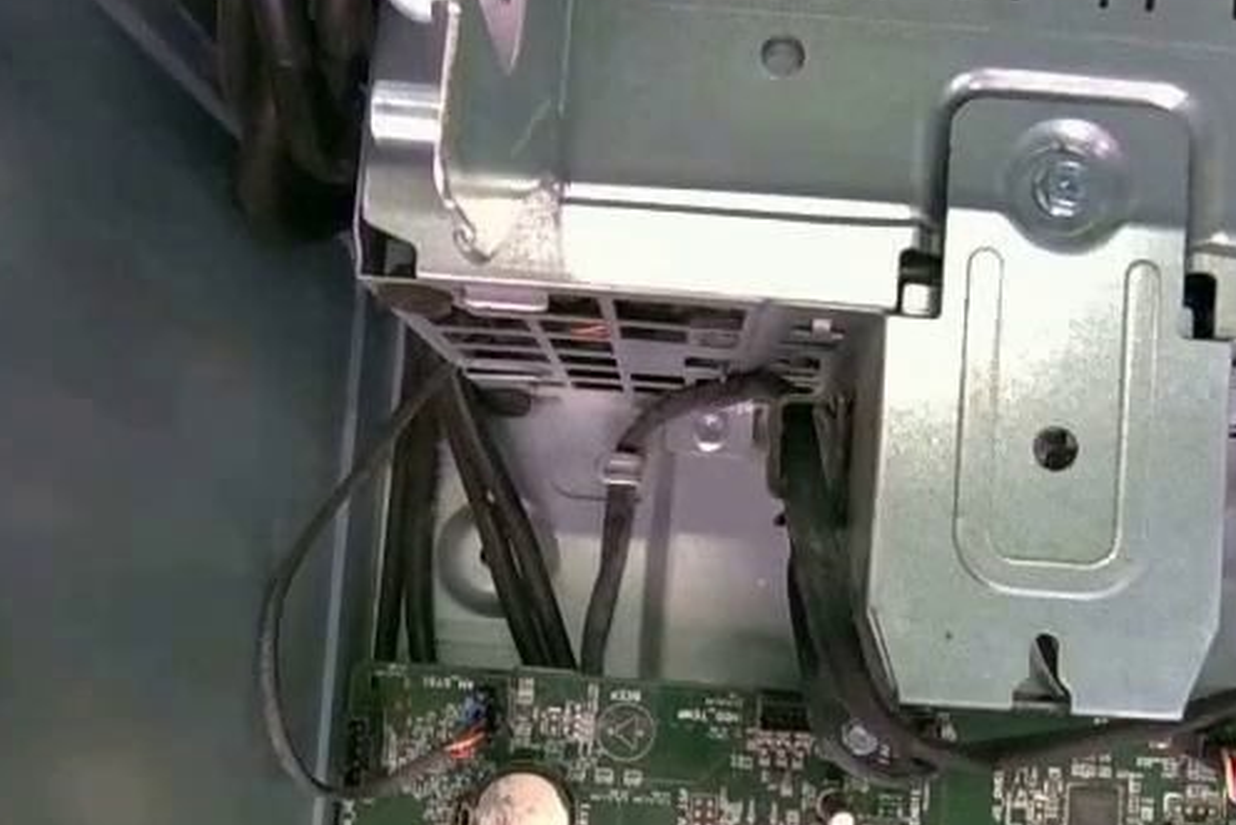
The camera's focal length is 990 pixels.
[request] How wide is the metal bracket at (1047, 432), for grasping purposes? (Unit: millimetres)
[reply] 48 millimetres
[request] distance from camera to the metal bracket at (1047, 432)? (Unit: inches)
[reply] 5.3 inches
